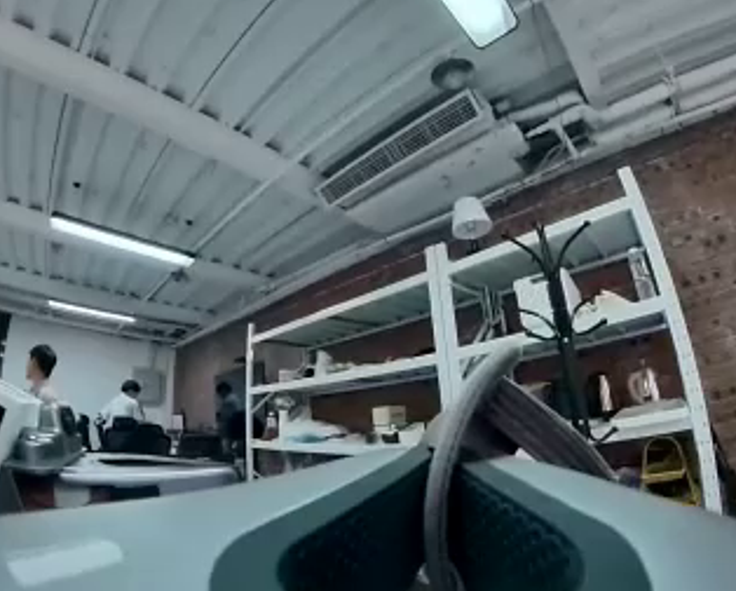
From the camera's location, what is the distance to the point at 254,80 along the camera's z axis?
1767 mm

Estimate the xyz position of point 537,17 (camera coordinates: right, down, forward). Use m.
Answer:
(0.762, -1.356, 1.294)

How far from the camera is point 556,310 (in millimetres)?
945

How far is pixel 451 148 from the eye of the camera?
191.0 centimetres

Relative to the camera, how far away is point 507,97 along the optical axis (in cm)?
179.3

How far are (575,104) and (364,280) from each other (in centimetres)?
212.4

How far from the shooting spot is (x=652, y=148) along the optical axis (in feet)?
4.977

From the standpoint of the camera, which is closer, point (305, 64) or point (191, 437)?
point (305, 64)

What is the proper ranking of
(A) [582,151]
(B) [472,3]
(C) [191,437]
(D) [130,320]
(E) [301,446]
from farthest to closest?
(D) [130,320] → (C) [191,437] → (E) [301,446] → (A) [582,151] → (B) [472,3]

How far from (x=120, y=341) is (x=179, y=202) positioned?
4.041 metres

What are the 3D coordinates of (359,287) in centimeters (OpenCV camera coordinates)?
(-7.5, -7.1, 312.3)

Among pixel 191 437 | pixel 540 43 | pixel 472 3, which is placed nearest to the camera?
pixel 472 3

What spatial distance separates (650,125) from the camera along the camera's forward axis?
135.9cm

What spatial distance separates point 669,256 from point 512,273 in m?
0.856

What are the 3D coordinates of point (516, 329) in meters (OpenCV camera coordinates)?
(0.869, 0.209, 1.957)

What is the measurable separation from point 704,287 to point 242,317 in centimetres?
481.4

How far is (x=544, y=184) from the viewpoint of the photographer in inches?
79.47

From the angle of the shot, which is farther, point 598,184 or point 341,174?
point 341,174

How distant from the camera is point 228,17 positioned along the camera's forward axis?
1398 mm

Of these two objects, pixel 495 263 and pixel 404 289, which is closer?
pixel 495 263

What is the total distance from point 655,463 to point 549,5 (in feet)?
6.360

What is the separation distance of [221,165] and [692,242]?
2991 millimetres

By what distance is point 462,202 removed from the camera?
171.6 cm
